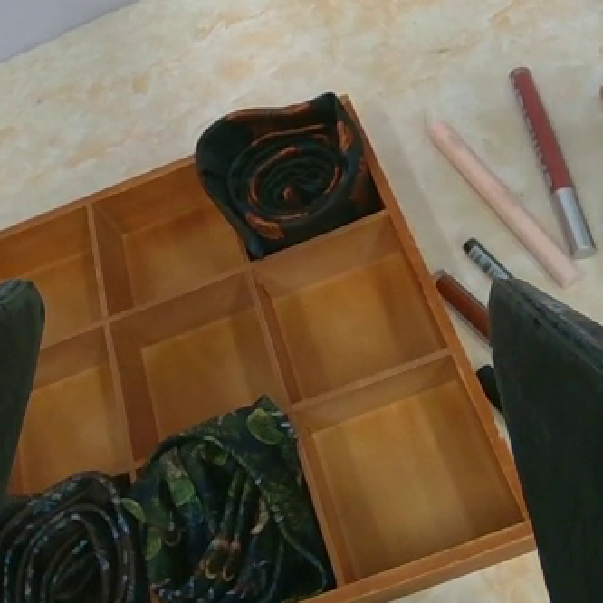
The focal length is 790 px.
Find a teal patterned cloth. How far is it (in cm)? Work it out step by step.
Location: (218, 500)
Edges: (143, 549), (306, 489)
Span in pixels = sqrt((306 - 143)^2 + (549 - 489)^2) = 174 px
Real span: about 7.7 cm
Depth = focal length * real span / span in pixels = 790 * 7.7 / 174 = 35.0 cm
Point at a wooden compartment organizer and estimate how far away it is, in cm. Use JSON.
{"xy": [192, 328], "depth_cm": 46.4}
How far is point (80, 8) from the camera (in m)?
0.64
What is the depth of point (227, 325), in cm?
45.9
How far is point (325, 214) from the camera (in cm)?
42.0
